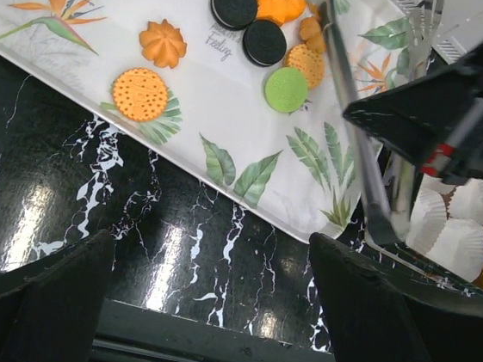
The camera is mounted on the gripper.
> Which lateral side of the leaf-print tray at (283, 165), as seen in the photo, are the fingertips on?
left
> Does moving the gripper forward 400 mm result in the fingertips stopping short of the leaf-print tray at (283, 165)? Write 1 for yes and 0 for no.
0
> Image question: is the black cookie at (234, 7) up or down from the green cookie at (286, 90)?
up
